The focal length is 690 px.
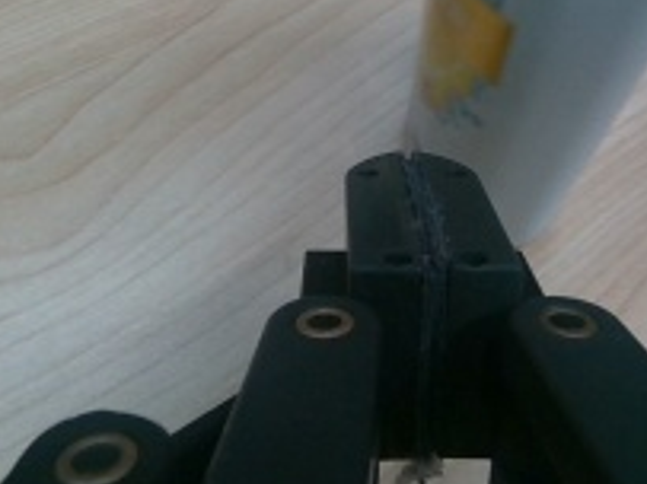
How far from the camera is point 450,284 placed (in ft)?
0.252

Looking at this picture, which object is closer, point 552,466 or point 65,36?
point 552,466

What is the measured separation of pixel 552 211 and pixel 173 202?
0.081 m

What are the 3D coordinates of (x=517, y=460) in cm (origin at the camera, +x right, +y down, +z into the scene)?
(2.1, 2.4, 7.7)

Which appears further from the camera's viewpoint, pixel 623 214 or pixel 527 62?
pixel 623 214

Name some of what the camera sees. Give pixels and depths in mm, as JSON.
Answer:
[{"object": "pale bottle", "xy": [575, 1], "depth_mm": 82}]

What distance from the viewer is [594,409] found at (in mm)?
61

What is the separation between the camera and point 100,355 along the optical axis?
0.142 m

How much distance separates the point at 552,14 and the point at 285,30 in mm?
100

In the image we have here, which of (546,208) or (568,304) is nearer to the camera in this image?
(568,304)

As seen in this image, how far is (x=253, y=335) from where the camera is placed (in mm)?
142

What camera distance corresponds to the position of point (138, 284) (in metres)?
0.147

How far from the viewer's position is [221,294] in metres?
0.146

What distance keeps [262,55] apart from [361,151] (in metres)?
0.037

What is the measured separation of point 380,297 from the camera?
0.078 meters

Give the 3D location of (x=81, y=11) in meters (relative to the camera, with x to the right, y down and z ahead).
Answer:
(-0.063, -0.060, 0.178)

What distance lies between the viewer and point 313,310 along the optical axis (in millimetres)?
76

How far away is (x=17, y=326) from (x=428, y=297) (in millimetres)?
100
